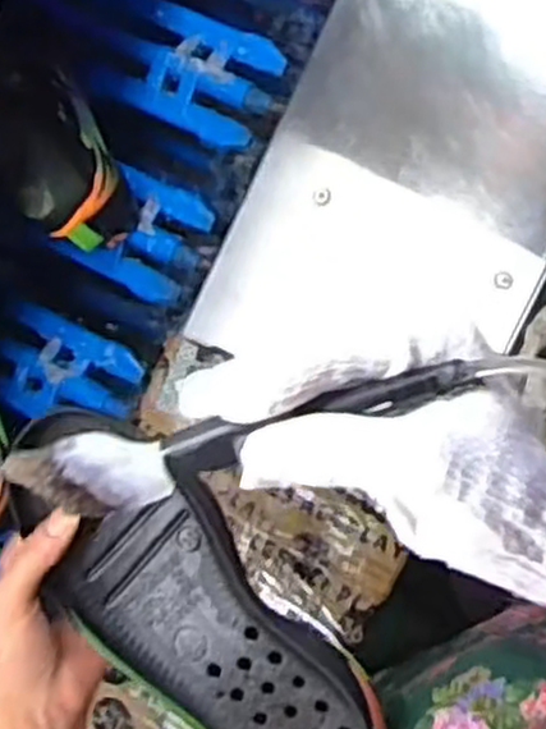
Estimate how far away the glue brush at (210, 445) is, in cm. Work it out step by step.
Opposite edges: (1, 475), (479, 381)
Actual size across the view: about 17.5 cm
Size in pixels = sqrt((479 - 1)^2 + (475 - 381)^2) = 487 px
Focal length: about 990 px
Depth = focal length * actual size / size in pixels = 990 * 17.5 / 487 = 35.6 cm
